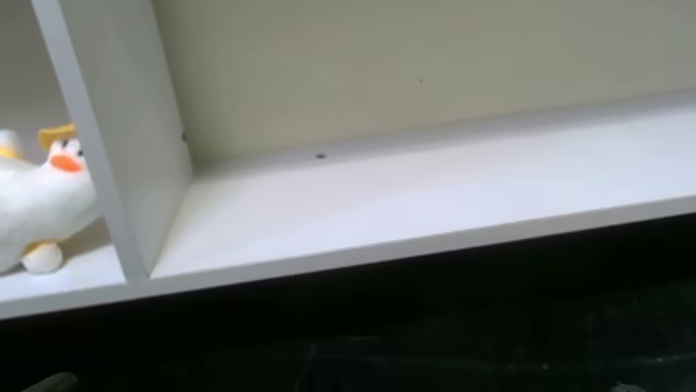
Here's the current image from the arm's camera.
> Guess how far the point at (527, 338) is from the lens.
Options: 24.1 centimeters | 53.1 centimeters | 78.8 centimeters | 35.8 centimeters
35.8 centimeters
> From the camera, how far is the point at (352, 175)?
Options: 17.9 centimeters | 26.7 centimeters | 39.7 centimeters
39.7 centimeters
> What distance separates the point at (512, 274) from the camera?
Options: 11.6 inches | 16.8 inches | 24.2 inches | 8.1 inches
16.8 inches
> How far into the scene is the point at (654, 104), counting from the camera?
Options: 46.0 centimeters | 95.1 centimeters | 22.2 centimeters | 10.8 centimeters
46.0 centimeters
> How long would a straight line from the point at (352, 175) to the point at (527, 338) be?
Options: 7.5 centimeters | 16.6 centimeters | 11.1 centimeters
16.6 centimeters
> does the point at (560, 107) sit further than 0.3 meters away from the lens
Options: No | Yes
Yes
